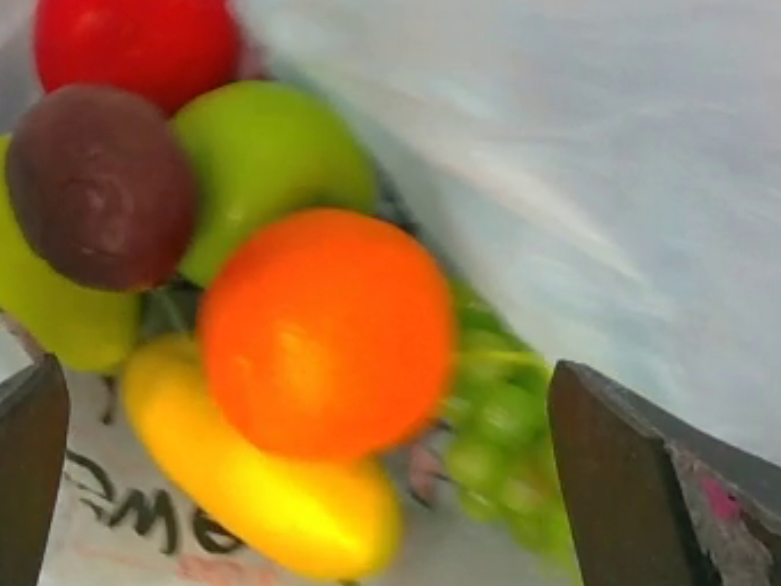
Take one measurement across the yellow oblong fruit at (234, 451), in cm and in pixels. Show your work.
True size ≈ 11.1 cm
Edge pixels: (122, 377), (392, 556)
Size in pixels = √((392 − 122)² + (556 − 377)²) = 324 px
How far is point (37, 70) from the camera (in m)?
0.329
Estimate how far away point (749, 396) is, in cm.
23.4
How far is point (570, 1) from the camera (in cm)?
18.5
